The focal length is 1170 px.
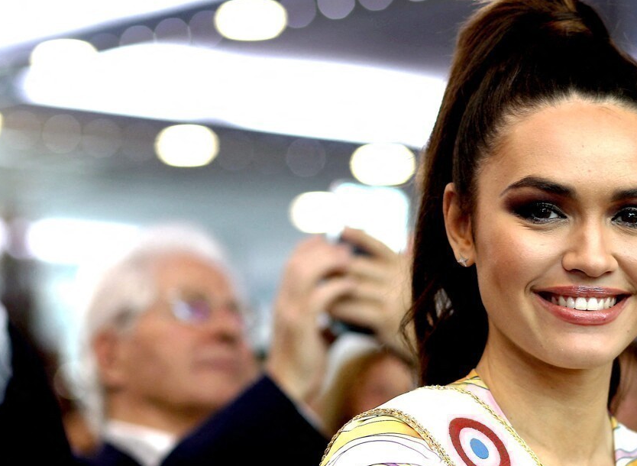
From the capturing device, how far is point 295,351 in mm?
1814

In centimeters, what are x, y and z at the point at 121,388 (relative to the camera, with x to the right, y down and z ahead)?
(-43, 34, 256)

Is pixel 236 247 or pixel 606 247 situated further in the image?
pixel 236 247

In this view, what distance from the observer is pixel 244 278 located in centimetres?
761

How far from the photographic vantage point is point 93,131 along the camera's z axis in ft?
27.1

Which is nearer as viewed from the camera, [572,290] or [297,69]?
[572,290]

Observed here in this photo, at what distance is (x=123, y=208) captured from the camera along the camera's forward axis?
8.58 m

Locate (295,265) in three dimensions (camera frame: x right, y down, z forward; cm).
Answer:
(-4, 5, 184)

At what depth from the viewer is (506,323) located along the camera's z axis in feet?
3.76

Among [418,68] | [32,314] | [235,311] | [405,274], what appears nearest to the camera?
[405,274]

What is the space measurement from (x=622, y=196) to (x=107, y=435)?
159 centimetres

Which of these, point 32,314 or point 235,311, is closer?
point 235,311

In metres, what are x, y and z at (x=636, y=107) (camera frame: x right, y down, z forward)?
(0.32, -0.13, 1.16)

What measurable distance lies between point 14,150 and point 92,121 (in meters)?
0.69

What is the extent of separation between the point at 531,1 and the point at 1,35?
6.60 metres

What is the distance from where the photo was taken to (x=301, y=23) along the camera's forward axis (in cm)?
662

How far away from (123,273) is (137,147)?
5760 millimetres

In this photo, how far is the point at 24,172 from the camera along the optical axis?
8.54m

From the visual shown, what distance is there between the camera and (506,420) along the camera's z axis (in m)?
1.17

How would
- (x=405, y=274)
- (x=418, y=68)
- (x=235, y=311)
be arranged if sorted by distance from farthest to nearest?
(x=418, y=68), (x=235, y=311), (x=405, y=274)

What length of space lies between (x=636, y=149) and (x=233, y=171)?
7078 millimetres

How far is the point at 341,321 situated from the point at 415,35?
4.69m

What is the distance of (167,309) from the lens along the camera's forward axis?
257 cm
